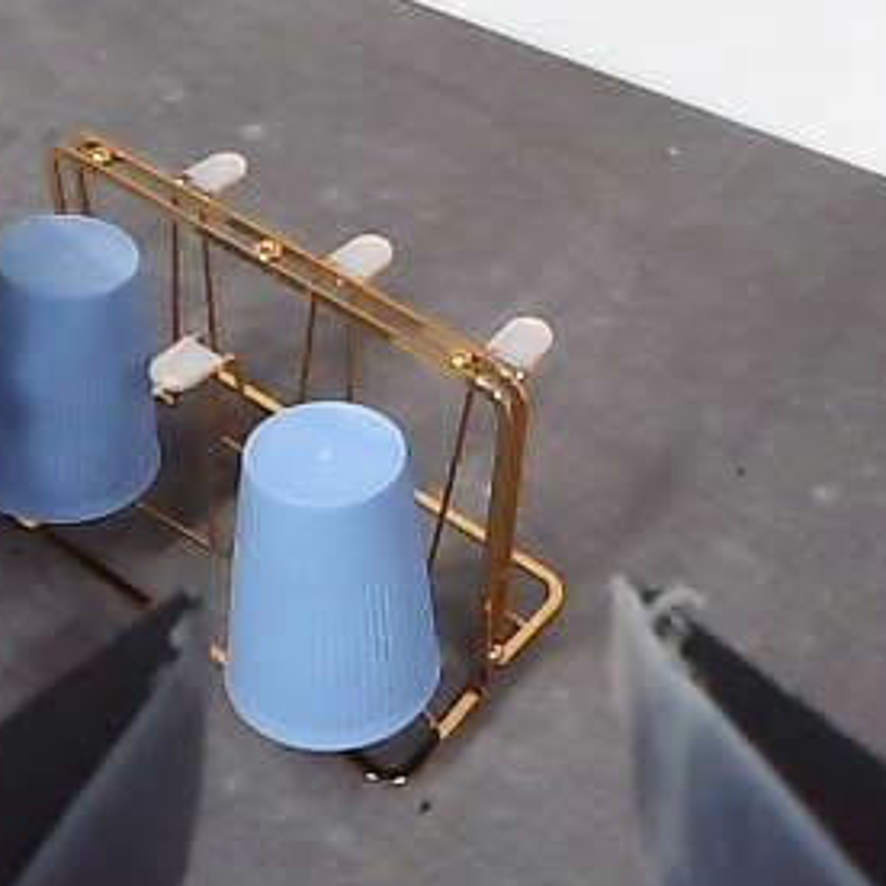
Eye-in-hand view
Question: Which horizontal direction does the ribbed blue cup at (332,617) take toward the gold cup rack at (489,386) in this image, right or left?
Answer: right

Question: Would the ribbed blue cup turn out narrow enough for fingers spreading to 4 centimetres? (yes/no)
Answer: no

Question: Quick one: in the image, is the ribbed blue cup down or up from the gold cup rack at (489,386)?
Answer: down

